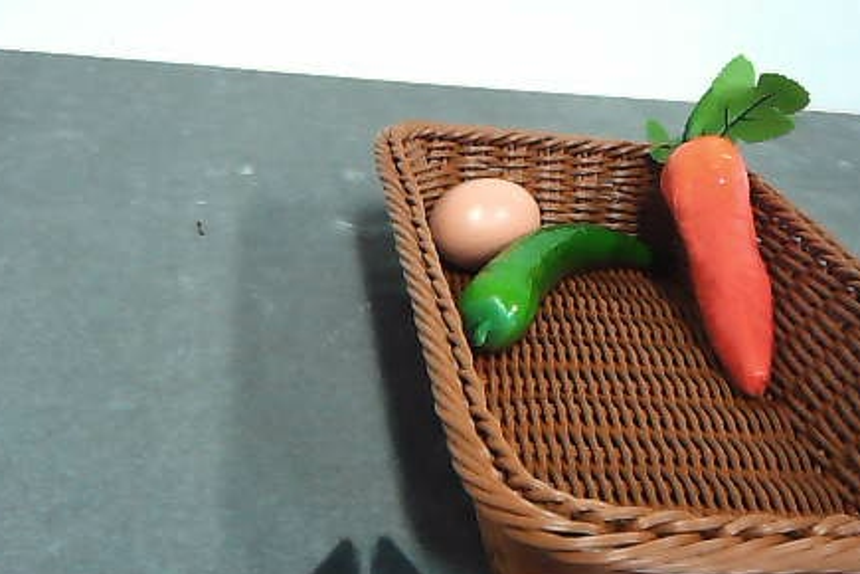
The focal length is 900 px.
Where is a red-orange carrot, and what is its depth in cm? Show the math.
Pixel: (704, 187)
Endpoints: (693, 277), (759, 256)
Size in the image = √((759 − 693)² + (277 − 256)²) = 69 px
True size ≈ 3.0 cm
Depth = focal length × true size ÷ size in the image = 900 × 3.0 ÷ 69 = 39.1 cm
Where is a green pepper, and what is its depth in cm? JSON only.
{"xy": [503, 297], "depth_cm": 37.2}
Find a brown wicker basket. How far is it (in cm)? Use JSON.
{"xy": [811, 460], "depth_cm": 35.4}
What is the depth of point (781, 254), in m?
0.415
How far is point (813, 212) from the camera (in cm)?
60.4
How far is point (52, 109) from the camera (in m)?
0.603
